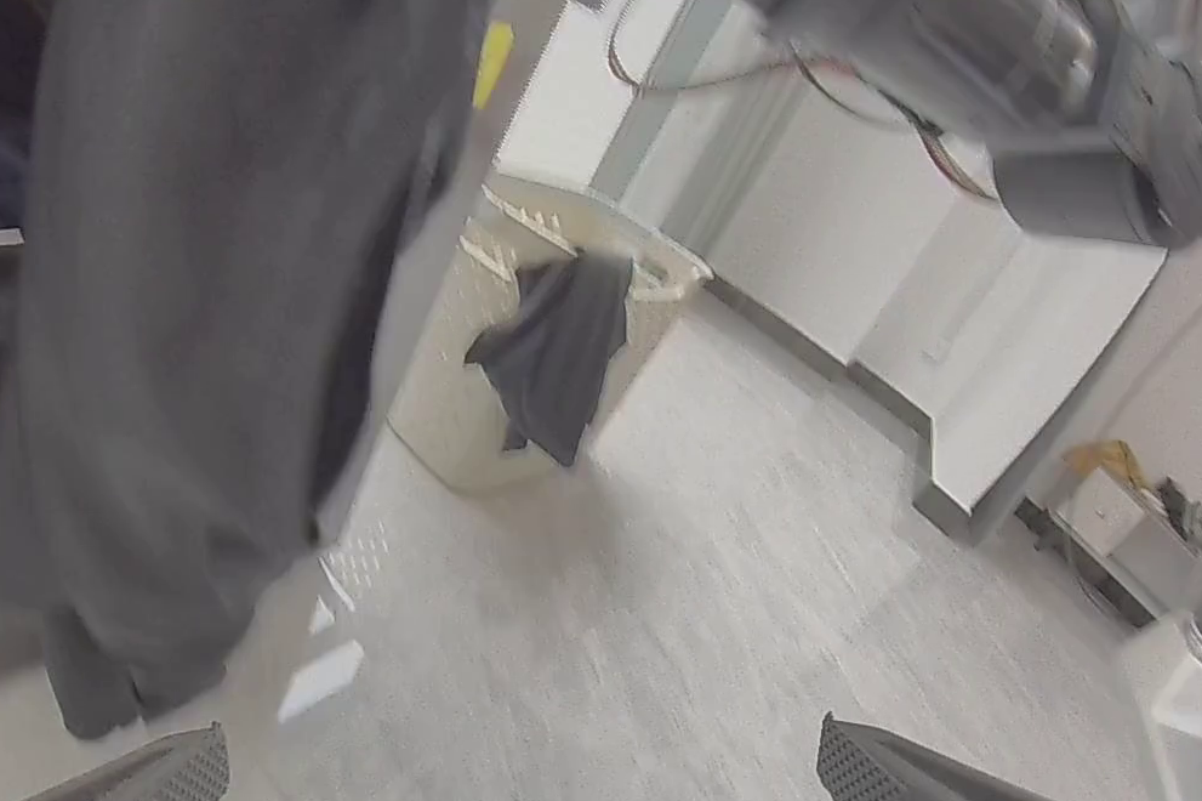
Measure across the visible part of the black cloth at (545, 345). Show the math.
Real span ≈ 12.7 cm
Edges: (494, 325), (607, 371)
Apparent span = √((607 - 494)² + (371 - 325)²) = 122 px
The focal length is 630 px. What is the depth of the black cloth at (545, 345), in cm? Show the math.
Depth = focal length × real span / apparent span = 630 × 12.7 / 122 = 65.6 cm
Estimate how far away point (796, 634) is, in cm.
87.6
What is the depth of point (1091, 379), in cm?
129.7
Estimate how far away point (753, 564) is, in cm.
98.0
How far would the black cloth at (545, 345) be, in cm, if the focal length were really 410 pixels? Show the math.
Depth = focal length × real span / apparent span = 410 × 12.7 / 122 = 42.7 cm
